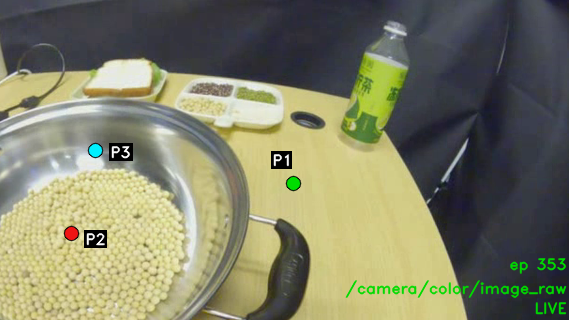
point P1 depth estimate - 0.323 metres
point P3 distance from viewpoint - 0.250 metres
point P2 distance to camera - 0.182 metres
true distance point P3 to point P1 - 0.209 metres
